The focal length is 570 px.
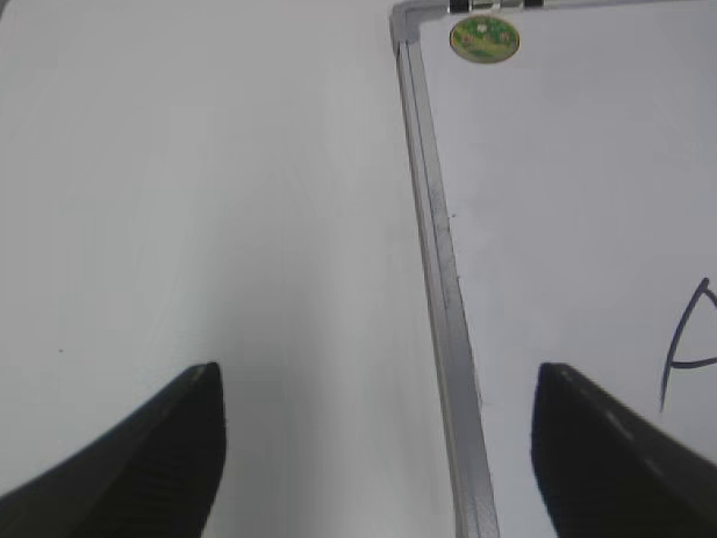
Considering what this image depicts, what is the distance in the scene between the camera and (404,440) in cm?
31.8

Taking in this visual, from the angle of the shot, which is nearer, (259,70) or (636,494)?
(636,494)

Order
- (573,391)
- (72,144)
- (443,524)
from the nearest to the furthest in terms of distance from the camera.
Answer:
1. (573,391)
2. (443,524)
3. (72,144)

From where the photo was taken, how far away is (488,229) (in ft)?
1.224

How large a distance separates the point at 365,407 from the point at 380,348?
3.6 centimetres

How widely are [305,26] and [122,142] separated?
18.1cm

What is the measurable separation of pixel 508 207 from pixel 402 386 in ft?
0.460

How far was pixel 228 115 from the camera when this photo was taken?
0.437 m

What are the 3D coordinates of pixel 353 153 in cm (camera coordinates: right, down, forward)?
(-0.3, -8.4, 41.4)

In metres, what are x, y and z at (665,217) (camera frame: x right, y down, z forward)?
(0.198, -0.033, 0.372)

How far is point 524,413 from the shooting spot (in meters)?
0.317

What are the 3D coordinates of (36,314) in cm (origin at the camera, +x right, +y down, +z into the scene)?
(-20.2, 2.8, 36.2)

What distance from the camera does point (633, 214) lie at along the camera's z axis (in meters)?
0.374

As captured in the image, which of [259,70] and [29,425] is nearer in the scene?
[29,425]

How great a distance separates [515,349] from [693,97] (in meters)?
0.246

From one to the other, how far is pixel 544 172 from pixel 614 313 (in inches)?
4.24

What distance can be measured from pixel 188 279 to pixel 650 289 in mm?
286

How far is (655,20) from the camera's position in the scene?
46.0 centimetres

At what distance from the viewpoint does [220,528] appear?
0.301 meters

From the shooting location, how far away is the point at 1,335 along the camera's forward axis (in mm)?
356

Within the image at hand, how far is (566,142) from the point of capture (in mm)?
404

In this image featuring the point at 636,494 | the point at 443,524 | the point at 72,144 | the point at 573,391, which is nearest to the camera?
the point at 636,494

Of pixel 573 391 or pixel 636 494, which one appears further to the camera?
pixel 573 391
